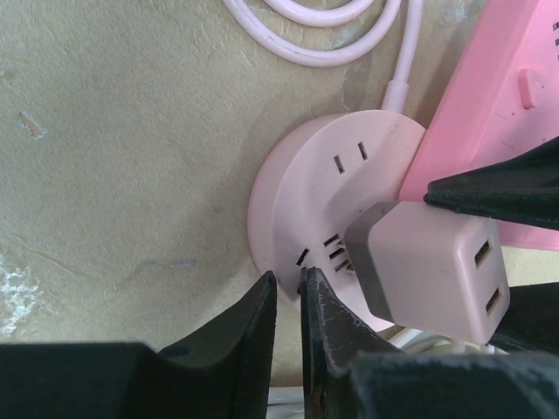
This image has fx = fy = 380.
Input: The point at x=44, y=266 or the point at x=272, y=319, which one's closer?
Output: the point at x=272, y=319
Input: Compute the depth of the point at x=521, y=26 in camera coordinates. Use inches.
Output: 5.7 inches
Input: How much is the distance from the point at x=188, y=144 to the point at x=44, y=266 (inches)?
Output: 2.7 inches
